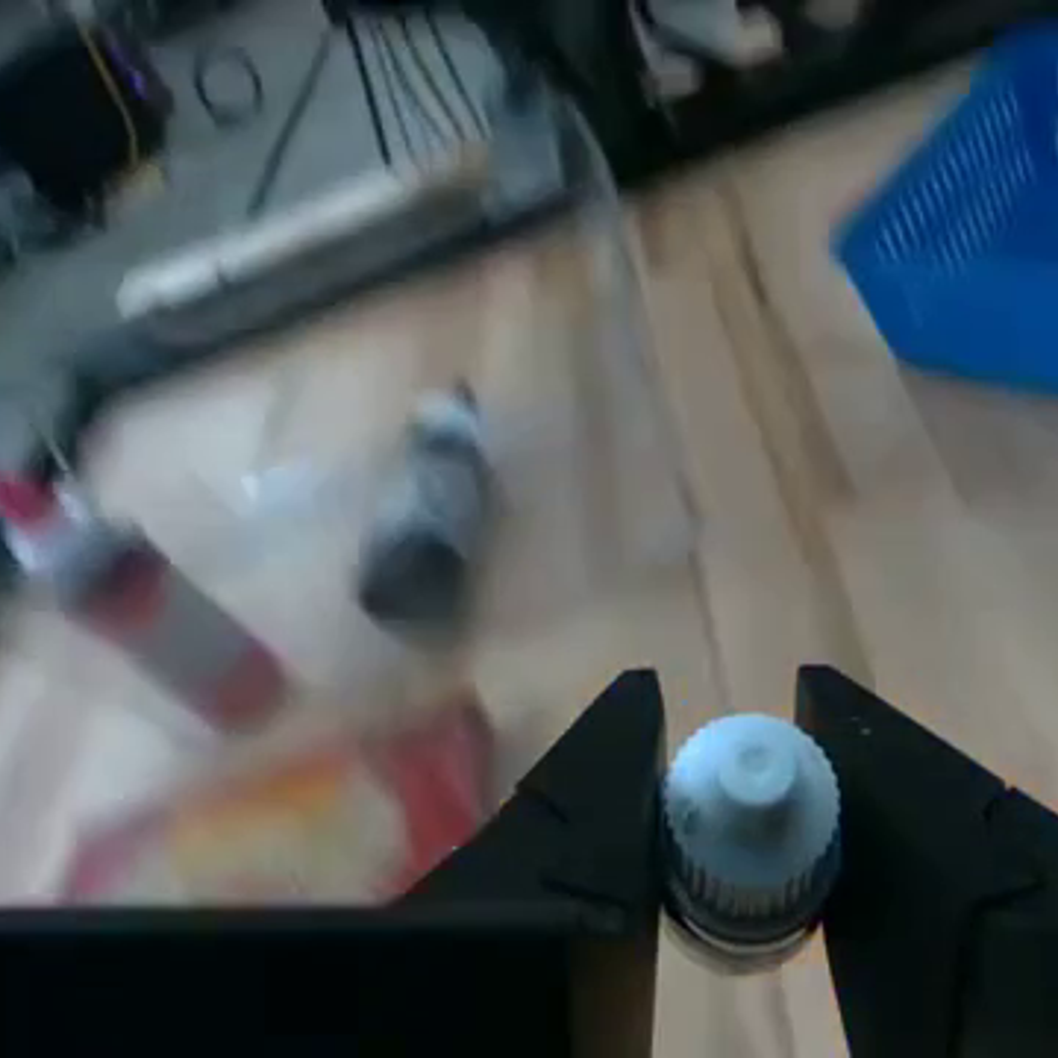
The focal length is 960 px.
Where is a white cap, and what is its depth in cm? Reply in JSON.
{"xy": [747, 797], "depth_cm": 7.2}
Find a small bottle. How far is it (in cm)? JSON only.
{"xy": [89, 556], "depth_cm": 29.7}
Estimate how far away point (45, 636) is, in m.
0.440
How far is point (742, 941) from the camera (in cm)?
7.7
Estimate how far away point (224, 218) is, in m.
3.279
